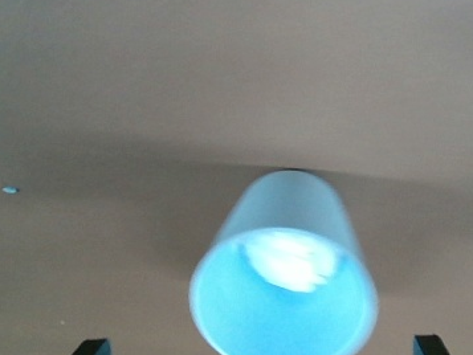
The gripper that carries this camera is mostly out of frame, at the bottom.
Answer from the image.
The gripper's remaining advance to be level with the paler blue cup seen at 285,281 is 4.0 in.
